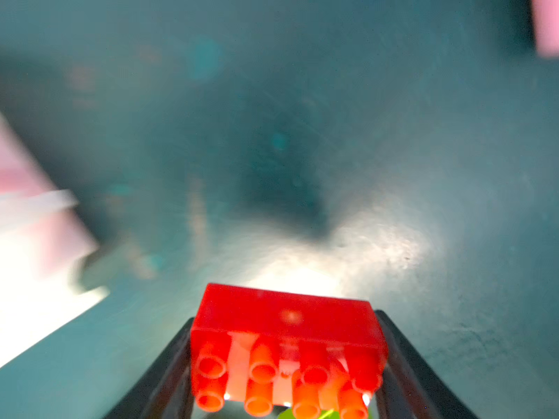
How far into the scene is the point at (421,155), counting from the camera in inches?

~4.7 inches

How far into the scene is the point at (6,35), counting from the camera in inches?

~4.7 inches

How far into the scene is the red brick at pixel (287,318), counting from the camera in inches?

~3.0 inches

